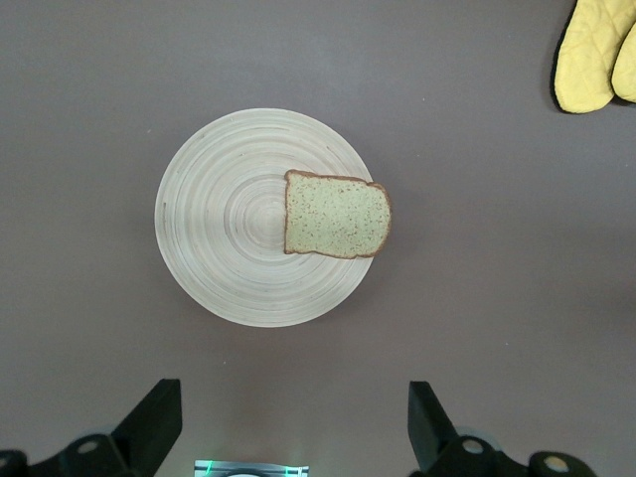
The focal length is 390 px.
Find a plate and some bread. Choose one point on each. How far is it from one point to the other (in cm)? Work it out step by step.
Plate: pixel (220, 208), depth ≈ 53.5 cm
Bread: pixel (339, 216), depth ≈ 51.3 cm
Difference in the image plane ≈ 16.5 cm
Depth difference = 53.5 − 51.3 = 2.2 cm
Total distance = √(difference in the image plane² + depth difference²) = √(16.5² + 2.2²) = 16.6 cm
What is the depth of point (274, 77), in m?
0.507
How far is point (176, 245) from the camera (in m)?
0.525
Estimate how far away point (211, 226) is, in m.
0.538
